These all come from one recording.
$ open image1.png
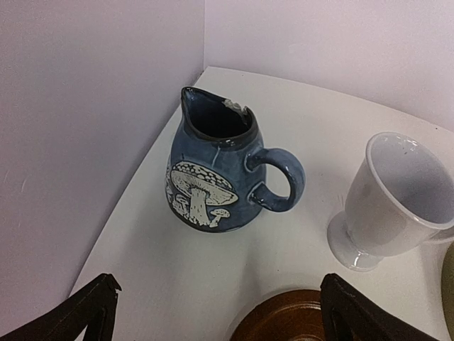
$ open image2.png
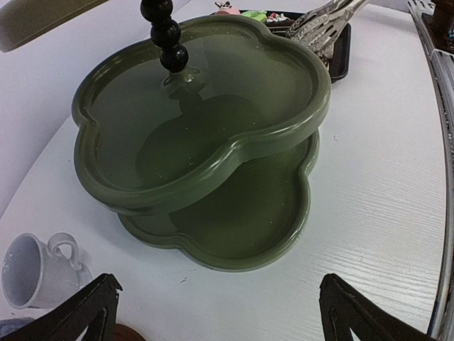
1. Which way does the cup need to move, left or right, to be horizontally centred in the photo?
Right.
